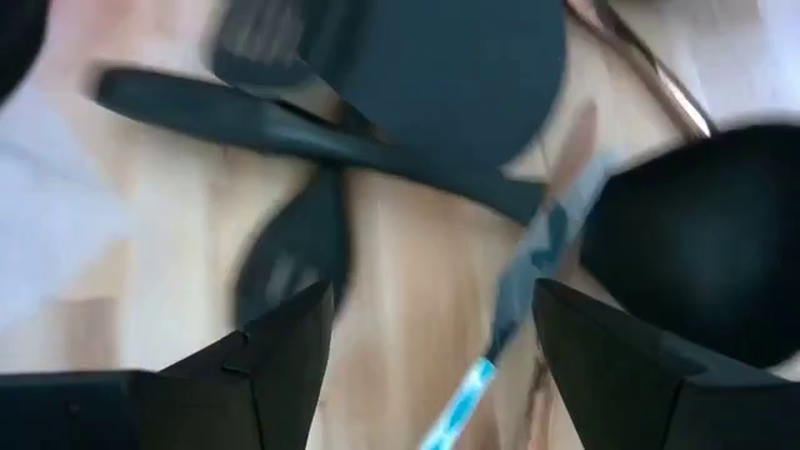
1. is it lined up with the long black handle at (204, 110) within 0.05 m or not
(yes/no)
no
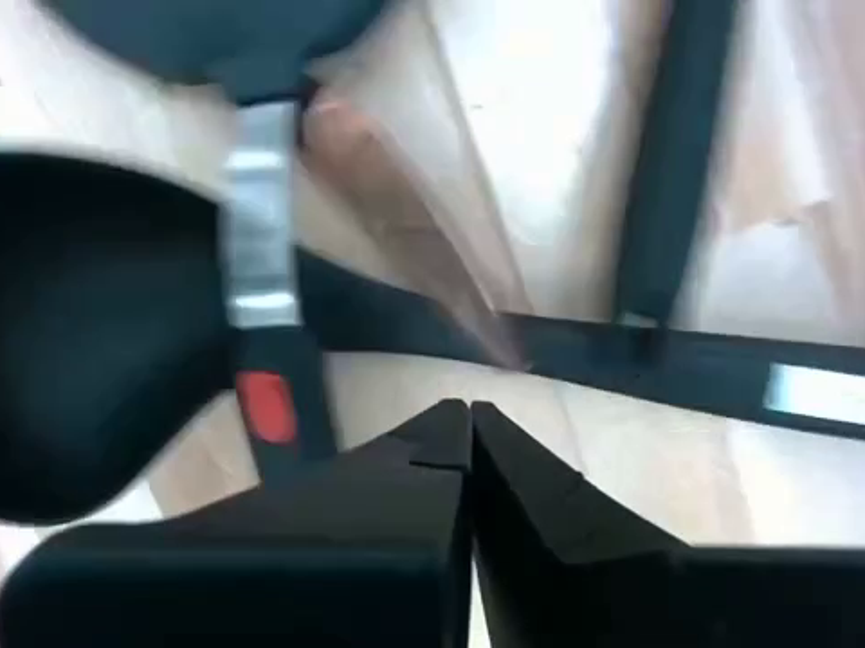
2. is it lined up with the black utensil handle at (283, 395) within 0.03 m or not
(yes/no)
no
